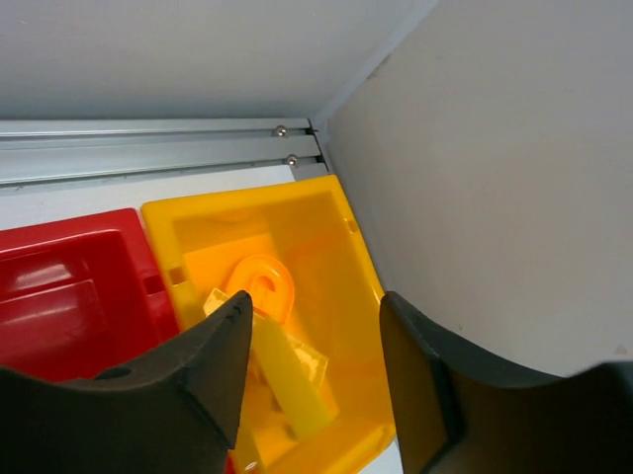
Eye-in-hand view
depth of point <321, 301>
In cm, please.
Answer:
Approximately 26.9 centimeters.
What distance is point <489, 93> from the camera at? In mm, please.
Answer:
Approximately 281 millimeters.
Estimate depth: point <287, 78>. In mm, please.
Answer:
Approximately 326 millimeters.
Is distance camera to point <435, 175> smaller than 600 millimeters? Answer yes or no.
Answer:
Yes.
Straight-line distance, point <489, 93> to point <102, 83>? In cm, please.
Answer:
Approximately 26.6 centimeters.
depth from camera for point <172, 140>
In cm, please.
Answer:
Approximately 28.9 centimeters.
